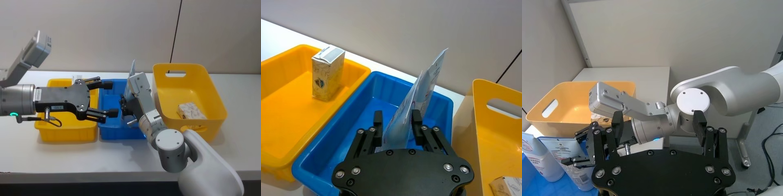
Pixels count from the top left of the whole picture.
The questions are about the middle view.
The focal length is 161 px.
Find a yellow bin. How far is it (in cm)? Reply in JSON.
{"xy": [285, 102], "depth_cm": 30.8}
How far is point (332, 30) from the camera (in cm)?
47.5
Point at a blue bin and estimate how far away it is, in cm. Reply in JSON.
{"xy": [348, 122], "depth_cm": 27.3}
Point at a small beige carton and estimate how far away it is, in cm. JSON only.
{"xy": [327, 73], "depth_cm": 27.6}
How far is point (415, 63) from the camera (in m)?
0.457
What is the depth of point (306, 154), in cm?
18.1
